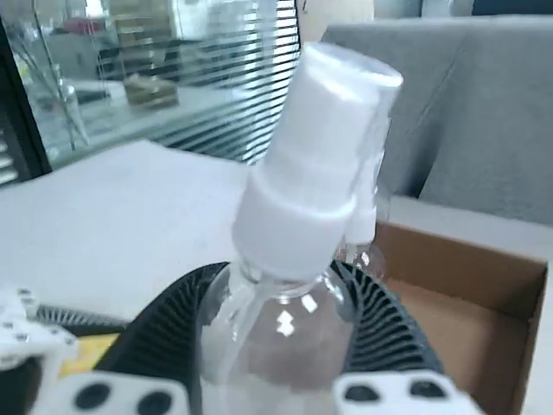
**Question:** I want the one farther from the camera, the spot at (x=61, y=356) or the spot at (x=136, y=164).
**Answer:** spot at (x=136, y=164)

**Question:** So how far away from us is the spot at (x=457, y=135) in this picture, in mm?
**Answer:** 414

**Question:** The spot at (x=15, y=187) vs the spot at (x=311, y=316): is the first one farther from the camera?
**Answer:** Yes

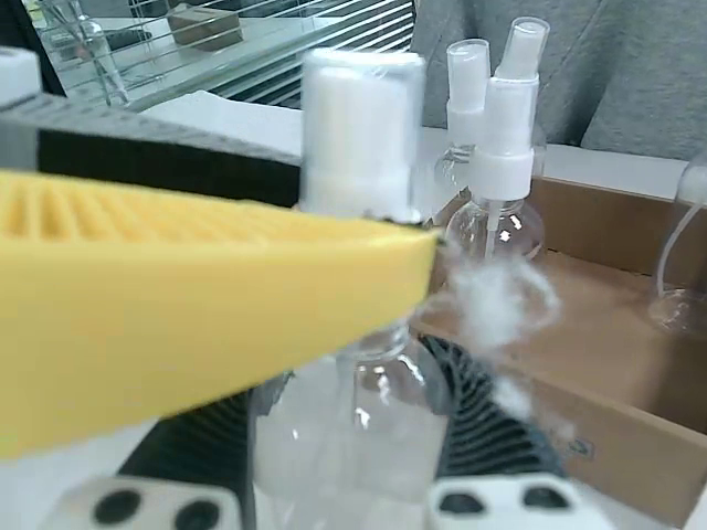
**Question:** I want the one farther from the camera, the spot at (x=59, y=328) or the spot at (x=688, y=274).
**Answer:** spot at (x=688, y=274)

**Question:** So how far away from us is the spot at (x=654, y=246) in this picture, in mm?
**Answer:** 283

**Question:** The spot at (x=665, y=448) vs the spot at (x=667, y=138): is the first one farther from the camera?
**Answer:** No

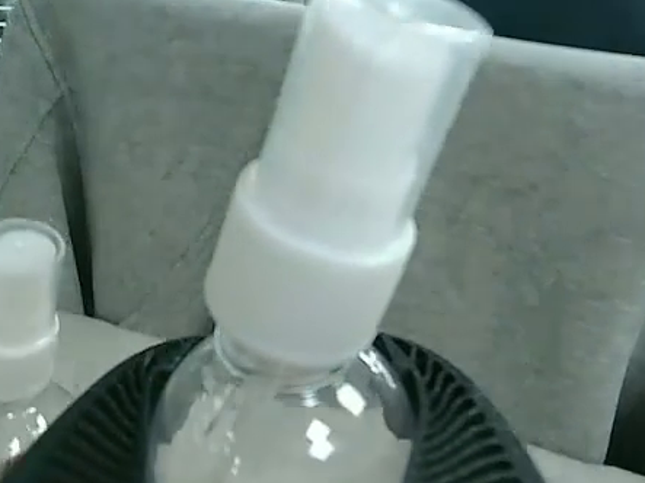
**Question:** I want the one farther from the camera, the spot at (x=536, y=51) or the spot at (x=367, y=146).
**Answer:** spot at (x=536, y=51)

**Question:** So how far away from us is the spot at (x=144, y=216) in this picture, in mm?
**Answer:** 344

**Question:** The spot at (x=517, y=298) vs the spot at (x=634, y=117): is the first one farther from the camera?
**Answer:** Yes

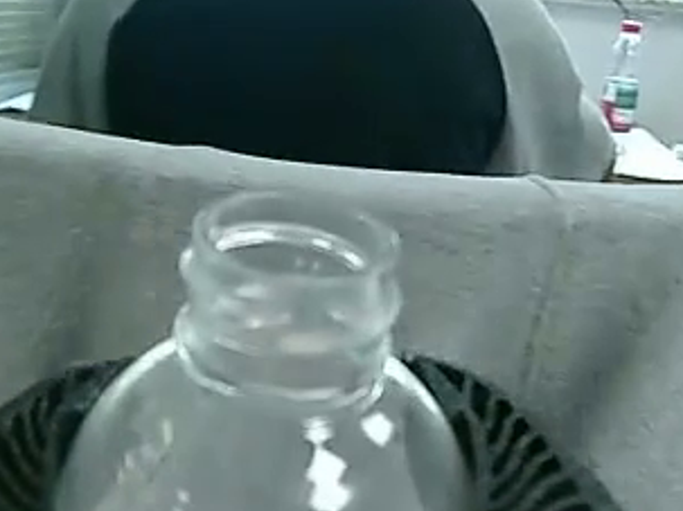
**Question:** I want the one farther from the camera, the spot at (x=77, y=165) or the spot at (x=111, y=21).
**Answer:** spot at (x=111, y=21)

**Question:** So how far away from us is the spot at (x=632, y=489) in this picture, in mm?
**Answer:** 491

